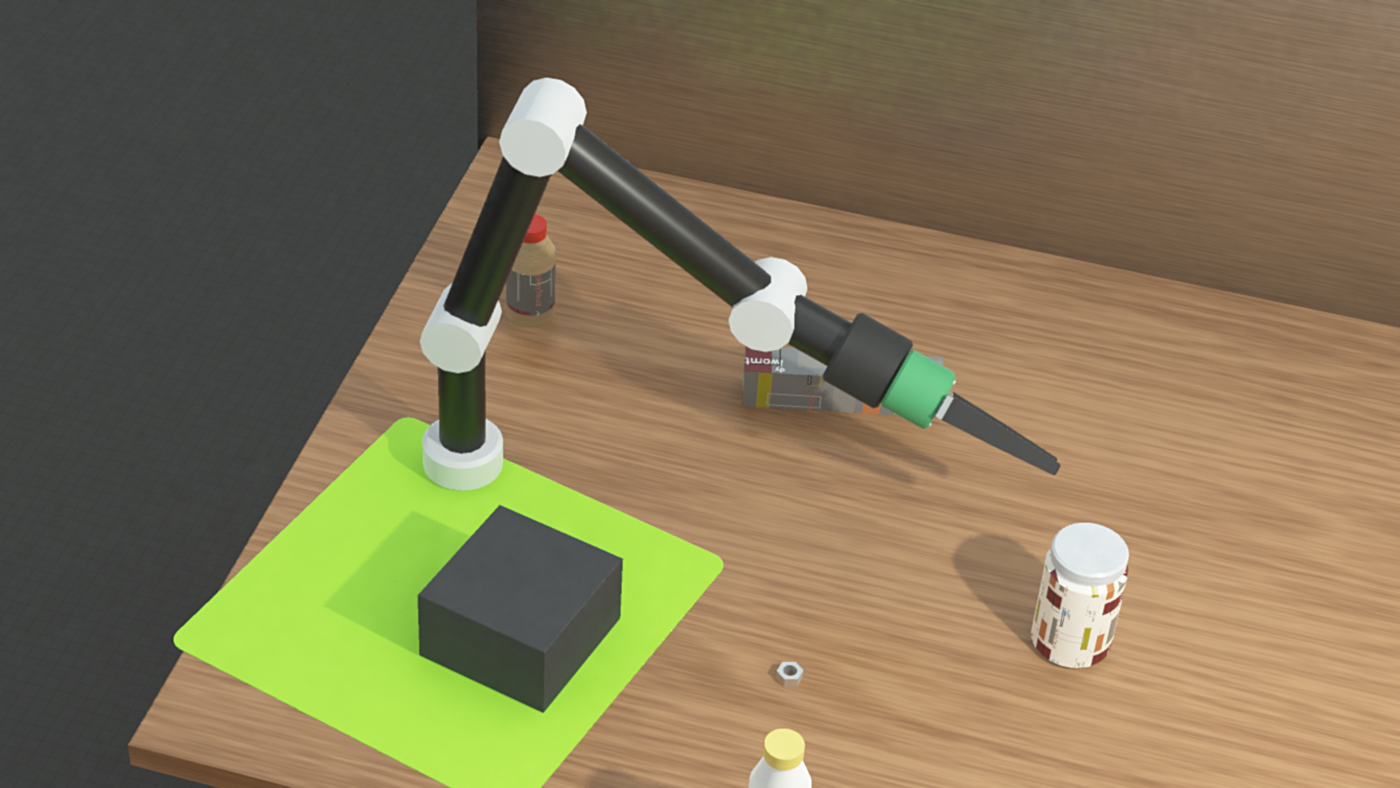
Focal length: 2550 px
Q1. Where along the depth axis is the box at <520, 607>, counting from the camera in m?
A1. around 2.10 metres

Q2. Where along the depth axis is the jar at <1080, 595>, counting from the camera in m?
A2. around 2.12 metres

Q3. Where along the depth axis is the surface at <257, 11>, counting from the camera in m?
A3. around 4.19 metres

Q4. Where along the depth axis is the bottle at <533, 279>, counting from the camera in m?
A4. around 2.44 metres

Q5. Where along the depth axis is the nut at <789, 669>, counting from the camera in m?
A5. around 2.16 metres

